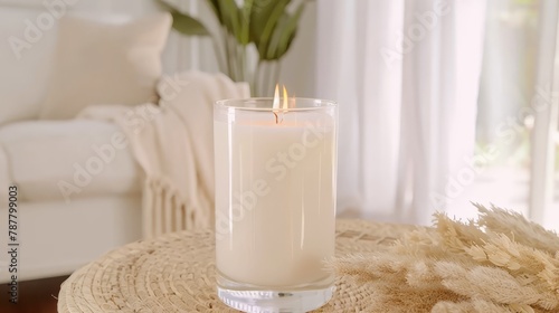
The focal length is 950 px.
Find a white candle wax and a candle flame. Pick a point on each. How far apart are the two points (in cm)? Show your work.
White candle wax: pixel (274, 197), depth ≈ 63.3 cm
Candle flame: pixel (280, 103), depth ≈ 65.2 cm
Gap across the image ≈ 6.4 cm
Depth gap = 65.2 − 63.3 = 1.9 cm
Straight-line distance = √(gap across the image² + depth gap²) = √(6.4² + 1.9²) = 6.7 cm
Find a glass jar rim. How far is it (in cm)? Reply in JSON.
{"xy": [269, 100], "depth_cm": 67.8}
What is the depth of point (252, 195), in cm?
63.6
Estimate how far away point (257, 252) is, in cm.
63.7
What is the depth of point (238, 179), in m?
0.638
